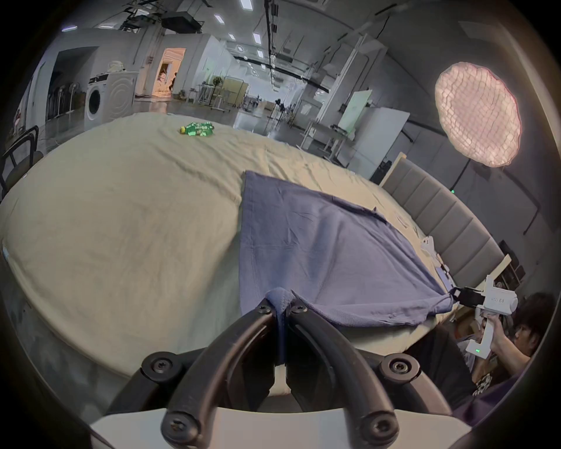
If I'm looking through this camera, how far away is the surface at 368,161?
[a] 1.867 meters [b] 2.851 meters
b
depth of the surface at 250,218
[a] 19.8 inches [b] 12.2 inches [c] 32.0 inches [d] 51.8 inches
b
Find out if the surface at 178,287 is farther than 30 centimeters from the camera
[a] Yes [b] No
b
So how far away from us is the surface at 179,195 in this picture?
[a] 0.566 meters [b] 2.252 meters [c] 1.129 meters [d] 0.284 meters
d
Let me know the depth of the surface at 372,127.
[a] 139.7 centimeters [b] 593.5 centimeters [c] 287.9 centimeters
c
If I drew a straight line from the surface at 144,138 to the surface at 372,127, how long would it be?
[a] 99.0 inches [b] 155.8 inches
b
